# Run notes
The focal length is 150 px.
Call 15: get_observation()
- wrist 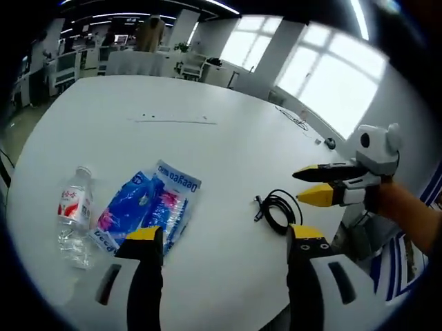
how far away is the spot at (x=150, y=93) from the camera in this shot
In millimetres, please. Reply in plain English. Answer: Estimated at 537 mm.
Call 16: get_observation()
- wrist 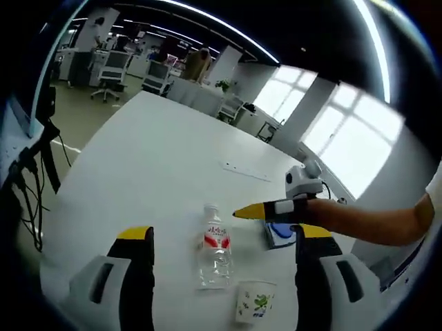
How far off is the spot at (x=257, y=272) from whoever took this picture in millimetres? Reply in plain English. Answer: Depth: 248 mm.
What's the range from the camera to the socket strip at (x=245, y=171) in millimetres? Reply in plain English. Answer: Approximately 611 mm.
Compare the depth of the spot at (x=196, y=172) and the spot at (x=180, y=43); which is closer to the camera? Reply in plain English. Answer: It looks like the spot at (x=196, y=172) is nearer.
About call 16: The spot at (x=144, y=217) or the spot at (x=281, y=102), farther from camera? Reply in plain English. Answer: The farther one is the spot at (x=281, y=102).
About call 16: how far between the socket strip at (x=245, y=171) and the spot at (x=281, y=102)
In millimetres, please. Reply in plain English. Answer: Approximately 3630 mm.
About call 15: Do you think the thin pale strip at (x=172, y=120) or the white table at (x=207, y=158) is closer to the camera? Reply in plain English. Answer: The nearer one is the white table.
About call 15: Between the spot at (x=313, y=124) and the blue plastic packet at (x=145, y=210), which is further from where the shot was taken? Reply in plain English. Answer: That's the spot at (x=313, y=124).
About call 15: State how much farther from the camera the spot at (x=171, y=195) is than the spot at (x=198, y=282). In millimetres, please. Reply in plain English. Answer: By about 74 mm.
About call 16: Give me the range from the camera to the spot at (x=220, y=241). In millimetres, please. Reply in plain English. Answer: Around 216 mm.
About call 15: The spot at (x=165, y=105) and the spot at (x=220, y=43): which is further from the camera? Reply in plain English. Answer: The spot at (x=220, y=43) sits farther back.
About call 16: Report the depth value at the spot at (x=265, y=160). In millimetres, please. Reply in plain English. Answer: The spot at (x=265, y=160) sits about 883 mm away.
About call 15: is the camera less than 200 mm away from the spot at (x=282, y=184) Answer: No.
